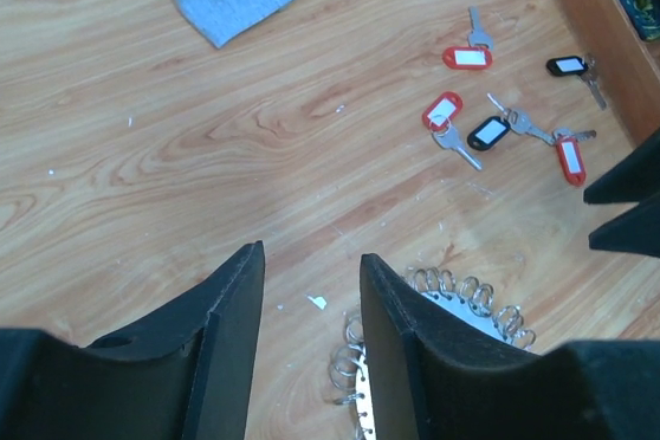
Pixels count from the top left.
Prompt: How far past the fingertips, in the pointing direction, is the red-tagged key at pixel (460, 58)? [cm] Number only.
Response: 30.0

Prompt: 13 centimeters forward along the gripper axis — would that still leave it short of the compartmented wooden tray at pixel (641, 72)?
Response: Yes.

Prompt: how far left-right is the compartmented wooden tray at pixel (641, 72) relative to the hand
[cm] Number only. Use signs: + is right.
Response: 31.0

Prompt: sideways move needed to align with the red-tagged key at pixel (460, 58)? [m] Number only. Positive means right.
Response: 0.134

